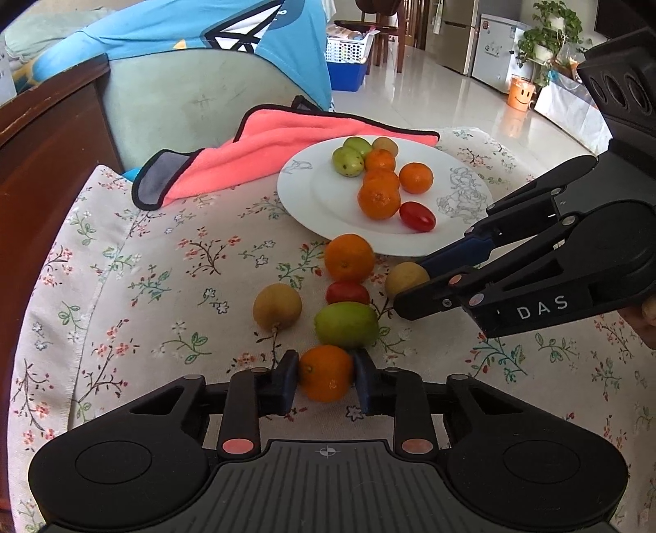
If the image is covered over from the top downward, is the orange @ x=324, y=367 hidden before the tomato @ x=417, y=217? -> no
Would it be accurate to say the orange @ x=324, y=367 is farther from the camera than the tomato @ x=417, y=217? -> no
